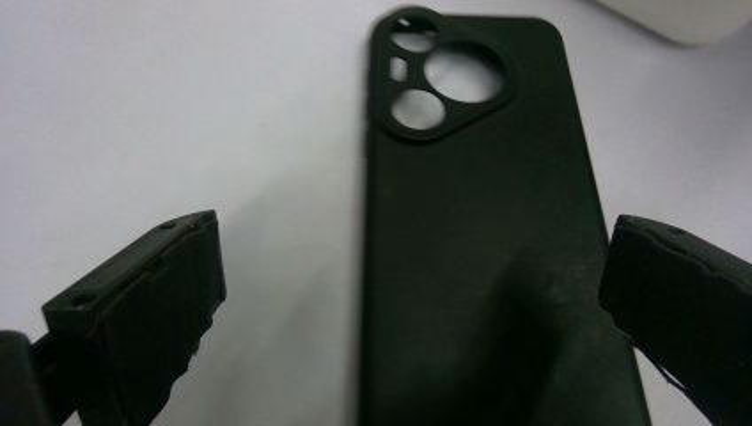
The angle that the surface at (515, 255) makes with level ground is 3 degrees.
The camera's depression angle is 68 degrees.
